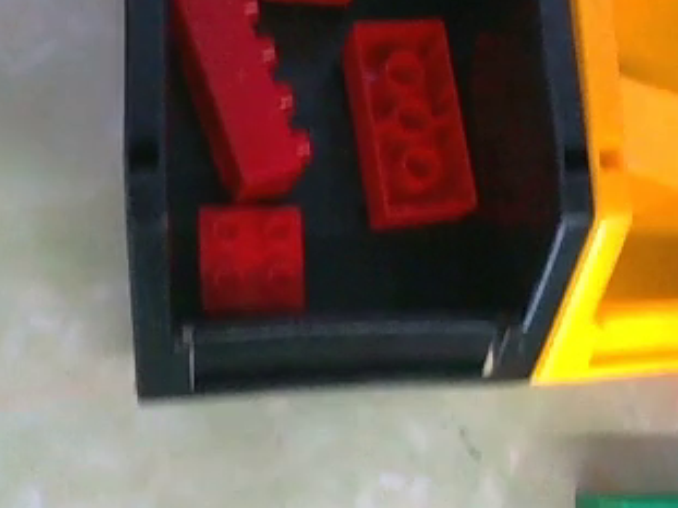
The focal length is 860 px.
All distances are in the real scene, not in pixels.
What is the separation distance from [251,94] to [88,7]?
73mm

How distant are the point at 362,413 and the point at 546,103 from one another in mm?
116

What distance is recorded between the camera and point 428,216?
0.28 meters

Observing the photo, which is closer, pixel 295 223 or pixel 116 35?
pixel 295 223

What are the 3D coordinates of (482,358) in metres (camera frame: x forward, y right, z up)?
(0.258, 0.044, -0.032)

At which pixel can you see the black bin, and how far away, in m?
(147, 195), 0.204 m

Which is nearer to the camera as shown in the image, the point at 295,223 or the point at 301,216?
the point at 295,223

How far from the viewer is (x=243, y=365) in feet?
0.79

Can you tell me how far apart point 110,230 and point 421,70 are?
0.374 ft

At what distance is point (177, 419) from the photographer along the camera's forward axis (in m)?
0.27

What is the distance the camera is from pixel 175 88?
0.29 metres

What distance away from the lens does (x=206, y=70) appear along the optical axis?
0.26 metres

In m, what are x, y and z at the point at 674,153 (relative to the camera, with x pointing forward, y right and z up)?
(0.290, 0.113, 0.033)

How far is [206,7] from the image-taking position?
0.26m

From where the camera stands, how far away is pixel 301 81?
0.983 feet

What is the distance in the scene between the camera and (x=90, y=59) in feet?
0.94

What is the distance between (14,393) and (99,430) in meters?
0.03
